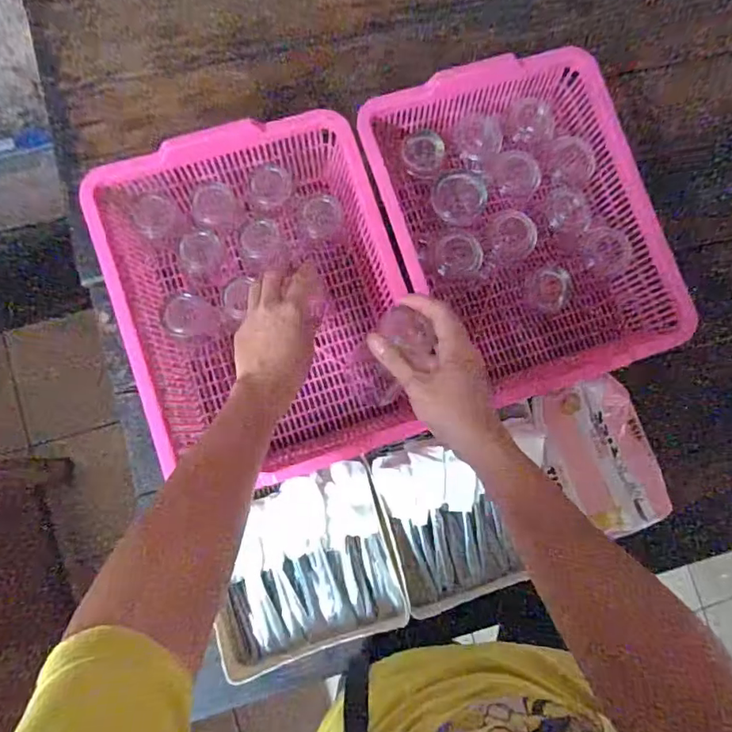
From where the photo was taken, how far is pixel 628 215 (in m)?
0.668

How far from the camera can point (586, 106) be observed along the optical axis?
0.682 m

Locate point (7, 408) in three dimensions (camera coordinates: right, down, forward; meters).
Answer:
(-0.868, 0.106, 1.355)

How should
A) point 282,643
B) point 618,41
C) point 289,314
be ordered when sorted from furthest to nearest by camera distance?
point 618,41, point 282,643, point 289,314

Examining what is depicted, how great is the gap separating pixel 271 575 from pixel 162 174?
472 mm

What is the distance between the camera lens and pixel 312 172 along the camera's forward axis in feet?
2.200

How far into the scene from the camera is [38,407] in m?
1.354

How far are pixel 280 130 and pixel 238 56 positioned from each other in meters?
0.225

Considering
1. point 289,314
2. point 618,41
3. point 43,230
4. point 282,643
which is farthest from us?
point 43,230

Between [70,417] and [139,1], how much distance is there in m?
0.979

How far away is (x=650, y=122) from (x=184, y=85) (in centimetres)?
63.6

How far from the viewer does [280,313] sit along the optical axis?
0.551m

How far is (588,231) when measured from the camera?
69.7 cm

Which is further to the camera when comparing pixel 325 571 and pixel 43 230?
pixel 43 230

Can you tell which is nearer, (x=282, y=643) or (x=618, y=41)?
(x=282, y=643)

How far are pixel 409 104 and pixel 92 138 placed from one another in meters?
0.420

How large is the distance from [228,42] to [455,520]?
71.3 centimetres

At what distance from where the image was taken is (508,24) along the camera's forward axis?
79.7 centimetres

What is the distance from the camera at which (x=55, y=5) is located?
2.458ft

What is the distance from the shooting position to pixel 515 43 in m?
0.798

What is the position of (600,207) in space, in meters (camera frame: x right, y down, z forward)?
(0.298, -0.200, 0.686)

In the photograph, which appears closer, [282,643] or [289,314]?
[289,314]

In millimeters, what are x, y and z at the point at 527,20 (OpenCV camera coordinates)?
(233, -495, 794)
